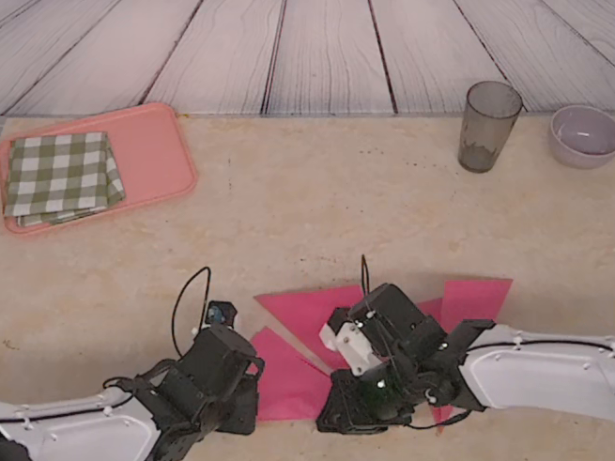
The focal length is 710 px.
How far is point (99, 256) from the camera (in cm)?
106.1
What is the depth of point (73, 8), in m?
1.115
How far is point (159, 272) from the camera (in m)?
1.045
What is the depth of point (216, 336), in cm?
72.2
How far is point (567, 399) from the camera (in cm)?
56.4
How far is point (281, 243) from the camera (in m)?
1.073
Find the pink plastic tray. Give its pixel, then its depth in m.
(153, 144), 1.206 m
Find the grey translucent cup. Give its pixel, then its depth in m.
(490, 114), 1.070 m
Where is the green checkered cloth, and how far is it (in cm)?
(50, 180), 113.9 cm
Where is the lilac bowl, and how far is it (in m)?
(581, 135), 1.165 m
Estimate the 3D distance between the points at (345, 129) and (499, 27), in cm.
29.9
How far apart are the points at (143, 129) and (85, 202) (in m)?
0.182
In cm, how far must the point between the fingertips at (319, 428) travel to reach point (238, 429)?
11.3
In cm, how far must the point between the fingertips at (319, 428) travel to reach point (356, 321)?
19.7
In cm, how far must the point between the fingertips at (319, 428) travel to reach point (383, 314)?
22.8
